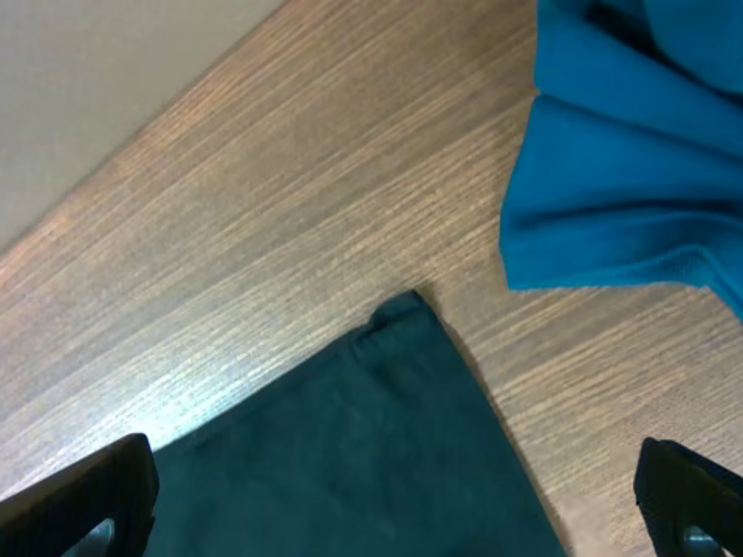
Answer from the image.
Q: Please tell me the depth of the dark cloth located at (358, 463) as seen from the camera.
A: About 26.0 centimeters.
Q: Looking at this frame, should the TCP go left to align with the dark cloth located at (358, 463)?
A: Yes.
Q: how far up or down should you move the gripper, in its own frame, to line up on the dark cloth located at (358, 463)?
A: Down: 12.5 centimeters.
